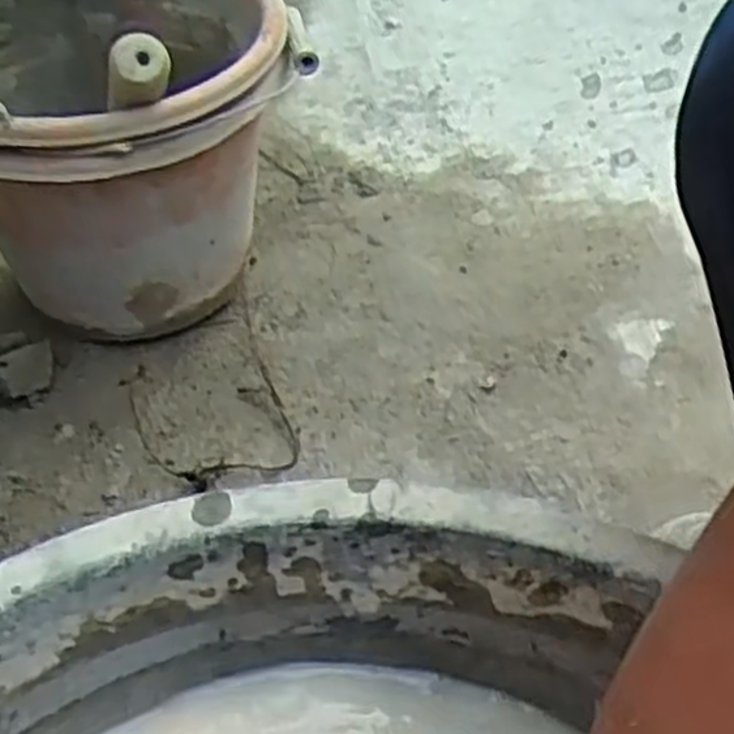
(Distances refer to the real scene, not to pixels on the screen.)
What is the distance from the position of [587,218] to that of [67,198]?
18.38 inches

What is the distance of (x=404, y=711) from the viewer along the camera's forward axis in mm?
459

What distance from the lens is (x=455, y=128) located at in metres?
1.032

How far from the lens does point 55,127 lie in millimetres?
637

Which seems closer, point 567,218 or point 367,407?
point 367,407

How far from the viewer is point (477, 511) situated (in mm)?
420

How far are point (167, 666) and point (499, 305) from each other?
48.8cm

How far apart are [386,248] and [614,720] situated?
66.2cm

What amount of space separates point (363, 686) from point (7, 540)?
349 mm

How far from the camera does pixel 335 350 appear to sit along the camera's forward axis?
82.6 cm

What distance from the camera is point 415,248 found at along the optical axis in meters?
0.908

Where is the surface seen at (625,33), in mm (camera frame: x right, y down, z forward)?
(276, -357, 1112)

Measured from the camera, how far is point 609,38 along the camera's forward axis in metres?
1.109

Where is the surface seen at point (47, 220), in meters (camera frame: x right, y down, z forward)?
(-0.227, -0.104, 0.711)

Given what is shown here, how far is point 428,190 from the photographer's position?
3.167 feet

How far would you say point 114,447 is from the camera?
761 millimetres

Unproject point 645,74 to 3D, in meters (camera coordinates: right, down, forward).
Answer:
(0.281, -0.295, 1.050)

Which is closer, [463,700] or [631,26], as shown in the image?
[463,700]

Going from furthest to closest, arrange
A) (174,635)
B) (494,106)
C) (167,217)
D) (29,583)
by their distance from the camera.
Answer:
(494,106), (167,217), (174,635), (29,583)

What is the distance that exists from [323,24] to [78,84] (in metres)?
0.382

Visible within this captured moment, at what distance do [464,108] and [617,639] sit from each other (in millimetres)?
736

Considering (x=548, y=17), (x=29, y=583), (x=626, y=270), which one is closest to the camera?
(x=29, y=583)
